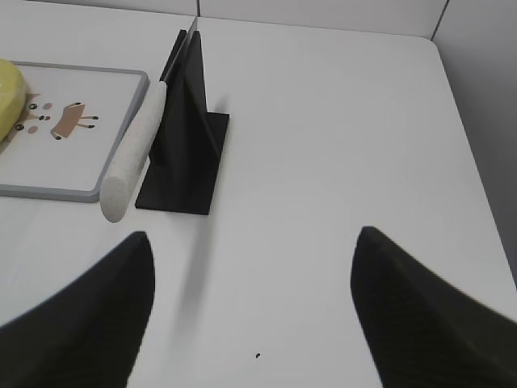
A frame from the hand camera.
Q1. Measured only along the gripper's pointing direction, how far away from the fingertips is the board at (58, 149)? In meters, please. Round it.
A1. About 0.34 m along the axis.

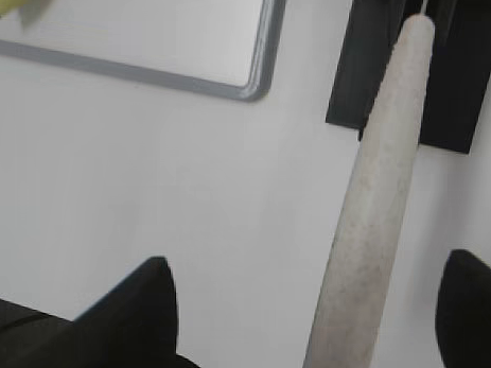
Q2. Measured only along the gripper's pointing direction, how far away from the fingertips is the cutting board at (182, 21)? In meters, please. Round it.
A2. About 0.21 m along the axis.

